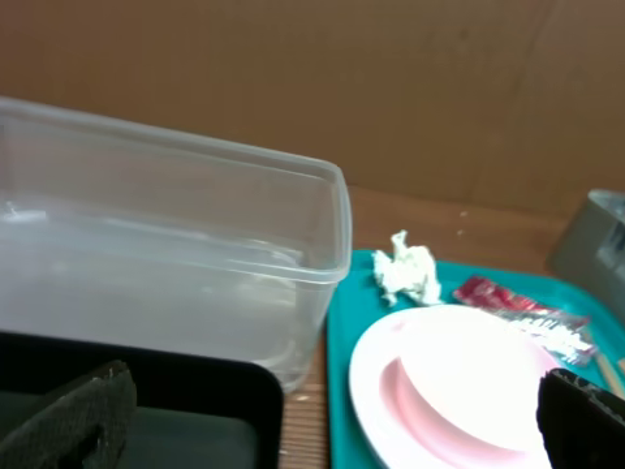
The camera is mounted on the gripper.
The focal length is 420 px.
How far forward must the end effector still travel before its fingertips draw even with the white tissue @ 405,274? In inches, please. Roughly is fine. 11
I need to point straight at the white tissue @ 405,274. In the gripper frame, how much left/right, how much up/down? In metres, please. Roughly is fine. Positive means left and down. [-0.06, 0.14]
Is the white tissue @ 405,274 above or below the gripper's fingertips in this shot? above
